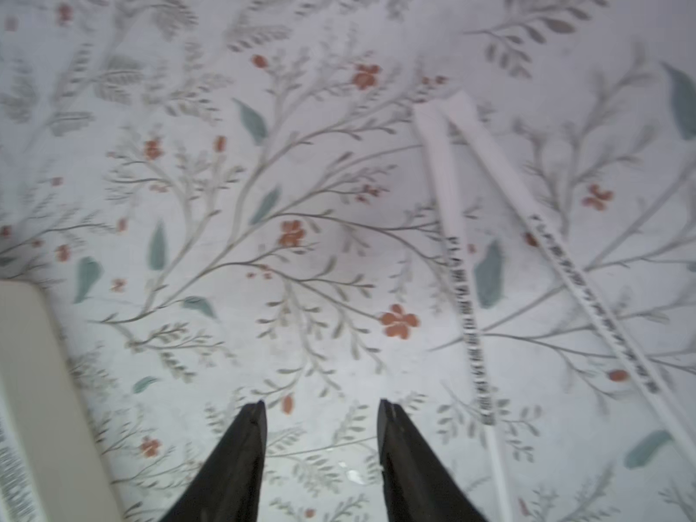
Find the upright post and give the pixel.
No upright post in view, so I can't say.

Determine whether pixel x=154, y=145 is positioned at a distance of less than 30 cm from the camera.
yep

